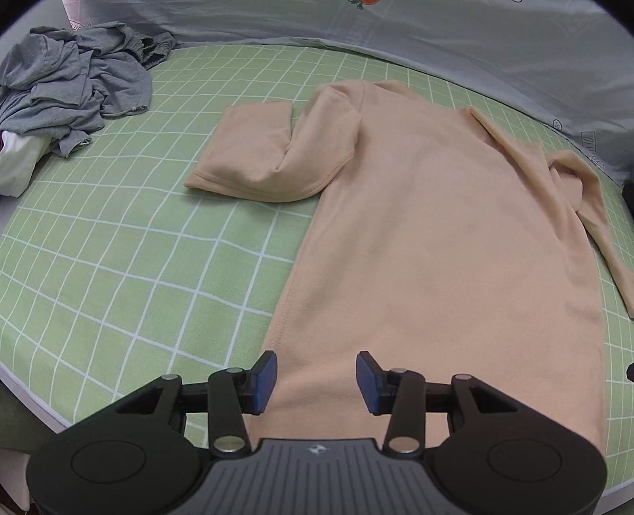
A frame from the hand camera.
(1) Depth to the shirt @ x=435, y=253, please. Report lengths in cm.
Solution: 24.0 centimetres
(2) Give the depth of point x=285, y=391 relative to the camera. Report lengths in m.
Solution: 0.194 metres
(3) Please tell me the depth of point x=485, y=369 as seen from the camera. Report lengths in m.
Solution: 0.198 metres
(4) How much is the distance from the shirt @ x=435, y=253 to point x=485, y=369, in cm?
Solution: 10.6 centimetres
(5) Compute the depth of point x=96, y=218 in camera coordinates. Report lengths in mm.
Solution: 240 millimetres
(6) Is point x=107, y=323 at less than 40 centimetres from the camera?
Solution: yes
